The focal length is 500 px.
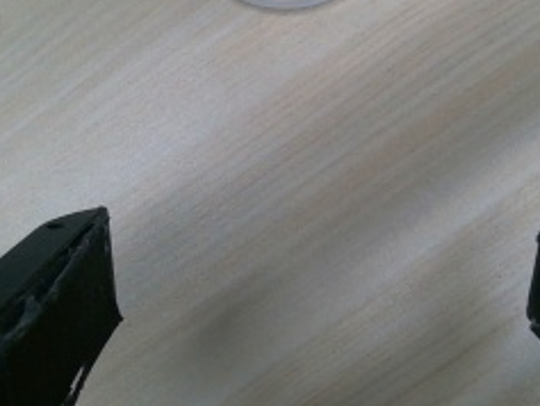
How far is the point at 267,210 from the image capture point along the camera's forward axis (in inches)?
4.99

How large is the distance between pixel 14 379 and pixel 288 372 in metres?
0.066

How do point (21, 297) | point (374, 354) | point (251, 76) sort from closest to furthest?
point (21, 297) → point (374, 354) → point (251, 76)

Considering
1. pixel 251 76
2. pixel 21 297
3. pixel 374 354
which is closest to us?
pixel 21 297

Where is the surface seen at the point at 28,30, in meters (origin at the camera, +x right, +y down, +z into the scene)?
(-0.072, -0.051, 0.148)

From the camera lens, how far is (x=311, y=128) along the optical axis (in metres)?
0.130

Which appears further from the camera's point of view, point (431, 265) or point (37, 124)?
point (37, 124)

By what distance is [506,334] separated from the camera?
11.3cm

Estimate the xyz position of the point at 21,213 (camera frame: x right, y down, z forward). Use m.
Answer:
(-0.067, 0.003, 0.134)

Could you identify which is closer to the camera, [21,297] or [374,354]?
[21,297]

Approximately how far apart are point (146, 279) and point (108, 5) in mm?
82

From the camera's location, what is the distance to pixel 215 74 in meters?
0.137

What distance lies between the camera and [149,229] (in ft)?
0.423

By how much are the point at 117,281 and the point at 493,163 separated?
100 mm

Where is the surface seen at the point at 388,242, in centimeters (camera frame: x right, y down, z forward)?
(2.9, 1.0, 12.1)

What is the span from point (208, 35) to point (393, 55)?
0.052 meters

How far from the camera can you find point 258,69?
0.447 feet

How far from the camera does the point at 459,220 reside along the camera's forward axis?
0.396 feet

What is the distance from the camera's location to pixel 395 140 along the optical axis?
127 millimetres

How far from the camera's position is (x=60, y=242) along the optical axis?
81 mm

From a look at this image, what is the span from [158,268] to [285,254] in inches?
1.29

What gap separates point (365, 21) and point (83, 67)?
81 mm

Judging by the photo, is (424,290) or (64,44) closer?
(424,290)
